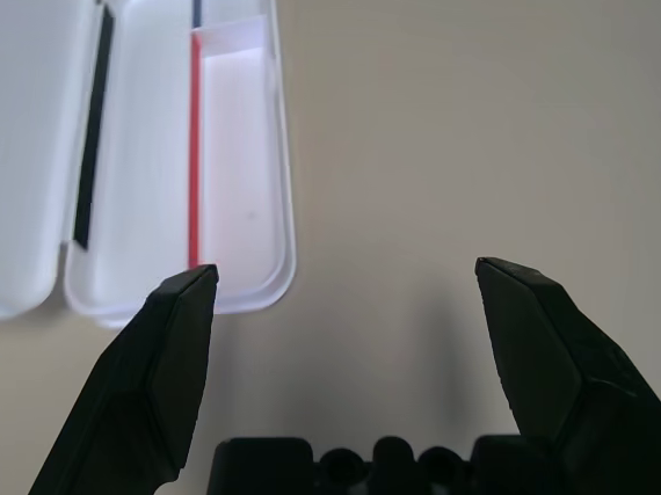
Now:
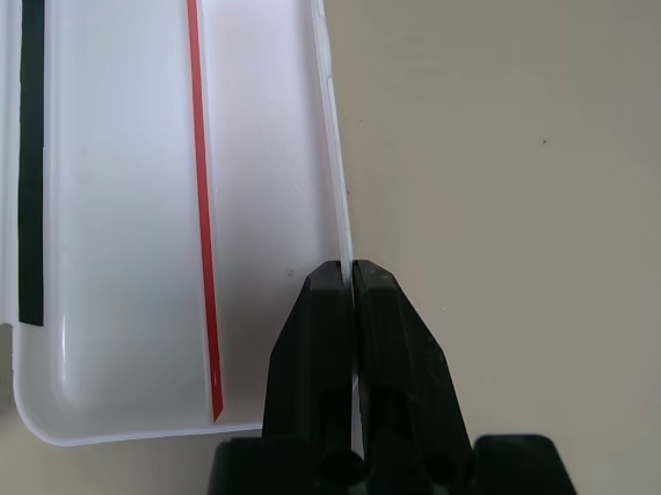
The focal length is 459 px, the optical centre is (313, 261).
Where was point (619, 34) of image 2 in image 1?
[551, 61]
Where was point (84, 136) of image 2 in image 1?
[157, 129]
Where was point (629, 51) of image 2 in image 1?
[557, 73]
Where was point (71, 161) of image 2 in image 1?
[147, 145]
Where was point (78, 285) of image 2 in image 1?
[141, 222]
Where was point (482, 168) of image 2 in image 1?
[428, 151]
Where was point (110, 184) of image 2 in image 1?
[170, 159]
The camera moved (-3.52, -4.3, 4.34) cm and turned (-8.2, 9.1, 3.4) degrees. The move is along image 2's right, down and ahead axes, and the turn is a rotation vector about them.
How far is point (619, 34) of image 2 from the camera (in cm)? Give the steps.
In image 1: (551, 61)
Lens distortion: small
With the camera's turn undone = (551, 61) rotated by (8.2, -9.1, -3.4) degrees = (465, -18)
Parallax in x = 465 - 619 = -154 px
Pixels from centre = 465 - 313 = 152 px
Depth = (focal length × move right - pixels from centre × move ahead) / parallax = (459 × (-3.52) - 152 × 4.34) / (-154) = (-1615.68 - 659.68) / (-154) = -2275.36 / (-154) = 14.8 cm
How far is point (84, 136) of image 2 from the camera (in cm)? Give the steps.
In image 1: (157, 129)
Lens distortion: small
With the camera's turn undone = (157, 129) rotated by (8.2, -9.1, -3.4) degrees = (48, 54)
Parallax in y = 54 - 136 = -82 px
Pixels from centre = 54 - 261 = -207 px
Depth = (focal length × move down - pixels from centre × move ahead) / parallax = (459 × (-4.3) - (-207) × 4.34) / (-82) = (-1973.7 - (-898.38)) / (-82) = -1075.32 / (-82) = 13.1 cm
